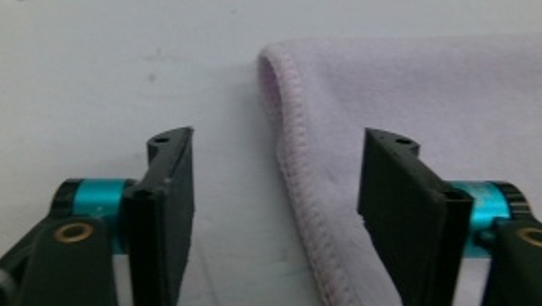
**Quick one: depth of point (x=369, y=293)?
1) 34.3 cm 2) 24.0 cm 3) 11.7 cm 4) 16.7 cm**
3) 11.7 cm

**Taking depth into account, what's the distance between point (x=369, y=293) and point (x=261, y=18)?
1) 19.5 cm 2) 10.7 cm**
2) 10.7 cm

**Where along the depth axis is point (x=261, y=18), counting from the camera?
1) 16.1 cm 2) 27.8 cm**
1) 16.1 cm

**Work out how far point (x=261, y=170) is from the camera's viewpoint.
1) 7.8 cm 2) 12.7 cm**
2) 12.7 cm

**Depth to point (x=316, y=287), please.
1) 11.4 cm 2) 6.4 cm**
1) 11.4 cm

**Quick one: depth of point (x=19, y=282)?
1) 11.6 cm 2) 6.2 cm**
2) 6.2 cm

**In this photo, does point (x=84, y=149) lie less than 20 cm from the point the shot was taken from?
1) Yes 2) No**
1) Yes

